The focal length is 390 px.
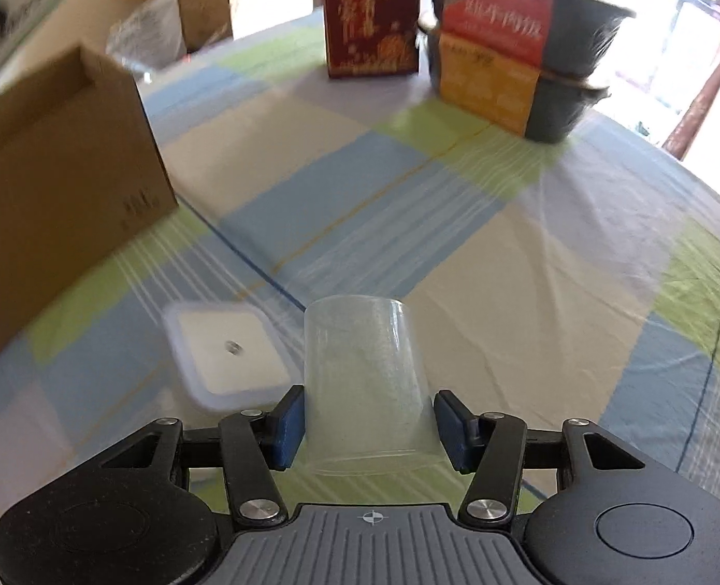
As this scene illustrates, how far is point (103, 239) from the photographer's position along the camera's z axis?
0.238m

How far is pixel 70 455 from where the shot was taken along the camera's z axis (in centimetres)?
17.7

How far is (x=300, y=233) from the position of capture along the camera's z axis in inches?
10.79

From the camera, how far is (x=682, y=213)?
12.11 inches

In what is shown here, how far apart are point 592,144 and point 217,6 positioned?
43.85 inches

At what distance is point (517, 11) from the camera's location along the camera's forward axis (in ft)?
0.779

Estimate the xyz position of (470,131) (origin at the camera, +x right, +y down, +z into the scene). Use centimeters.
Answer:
(10.8, -16.0, 35.1)

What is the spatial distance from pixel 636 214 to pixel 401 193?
0.234 meters

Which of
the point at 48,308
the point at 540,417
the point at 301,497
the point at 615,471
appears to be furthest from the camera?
the point at 48,308

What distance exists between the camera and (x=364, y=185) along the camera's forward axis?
30.3 cm

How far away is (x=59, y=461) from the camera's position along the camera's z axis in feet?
0.567

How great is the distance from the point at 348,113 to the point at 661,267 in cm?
33.4

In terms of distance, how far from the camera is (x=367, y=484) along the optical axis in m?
0.182

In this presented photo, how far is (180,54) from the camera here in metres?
0.957

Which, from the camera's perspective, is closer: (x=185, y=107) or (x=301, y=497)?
(x=301, y=497)

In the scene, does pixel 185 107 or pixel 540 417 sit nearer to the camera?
pixel 540 417

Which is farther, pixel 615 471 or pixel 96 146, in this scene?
pixel 96 146

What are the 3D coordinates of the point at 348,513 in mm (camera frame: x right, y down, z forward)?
(-2, 36, 56)

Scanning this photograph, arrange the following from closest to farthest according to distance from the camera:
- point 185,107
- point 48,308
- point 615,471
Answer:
1. point 615,471
2. point 48,308
3. point 185,107

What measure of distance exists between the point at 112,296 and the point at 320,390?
8.08 inches

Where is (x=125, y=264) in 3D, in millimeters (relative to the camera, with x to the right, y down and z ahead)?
(-181, -23, 258)

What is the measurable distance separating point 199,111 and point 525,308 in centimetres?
38.6

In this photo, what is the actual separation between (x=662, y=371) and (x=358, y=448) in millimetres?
241
